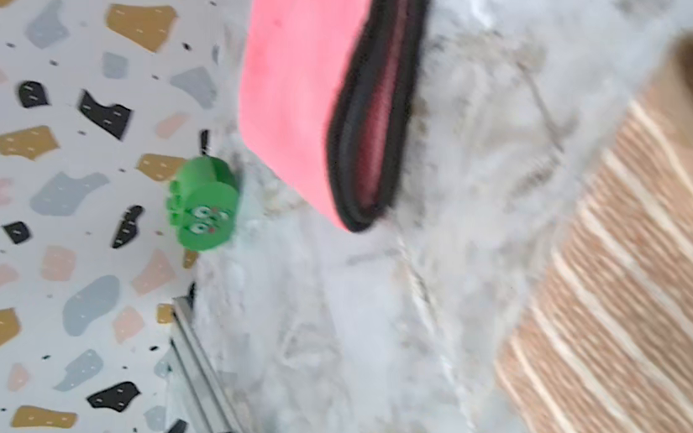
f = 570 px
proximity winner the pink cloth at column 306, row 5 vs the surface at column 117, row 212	pink cloth at column 306, row 5
